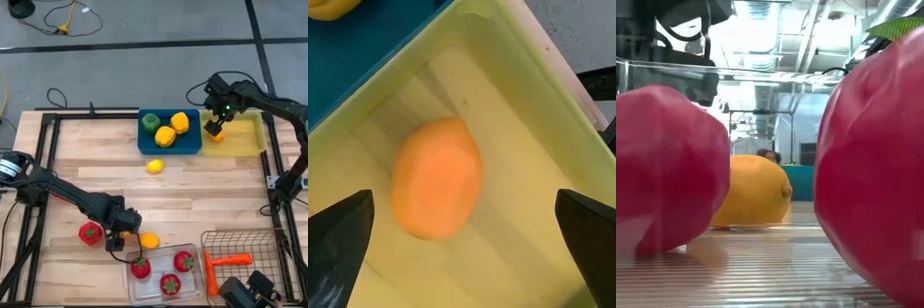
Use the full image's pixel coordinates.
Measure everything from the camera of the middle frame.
Projected onto the approach axis, the distance from the fingertips to the orange at (436,178) comes to 41 mm.
Seen from the wrist camera, the orange at (436,178) is offset from the fingertips by 13 mm to the left.
